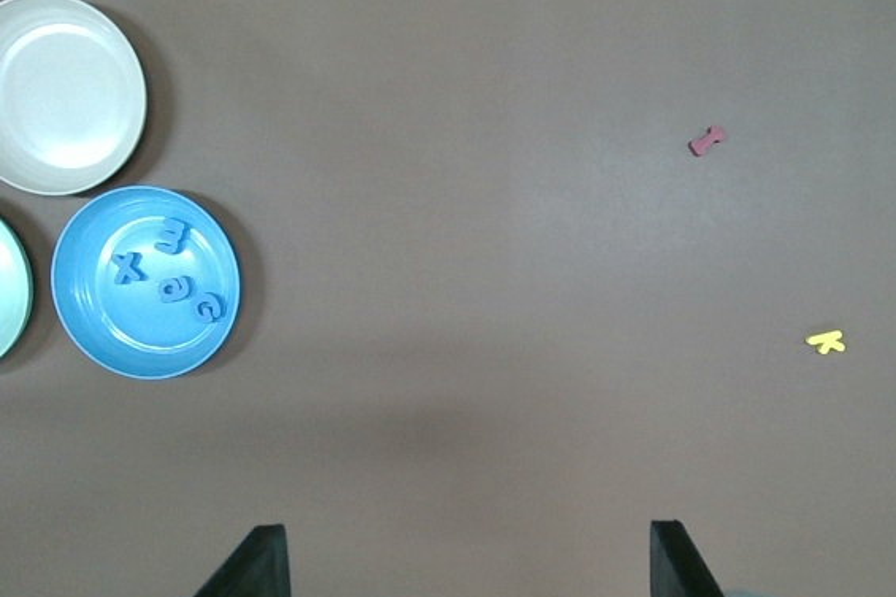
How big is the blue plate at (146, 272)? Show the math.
Real size: about 19.9 cm
Edge pixels: (77, 213), (215, 351)
Apparent size = sqrt((215 - 77)^2 + (351 - 213)^2) = 195 px
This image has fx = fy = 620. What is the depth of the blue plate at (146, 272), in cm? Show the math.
Depth = focal length * real size / apparent size = 620 * 19.9 / 195 = 63.3 cm
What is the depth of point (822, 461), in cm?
63.4
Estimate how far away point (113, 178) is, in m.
0.643
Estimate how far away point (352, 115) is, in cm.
62.7
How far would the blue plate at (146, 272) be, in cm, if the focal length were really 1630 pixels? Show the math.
Depth = focal length * real size / apparent size = 1630 * 19.9 / 195 = 166.3 cm
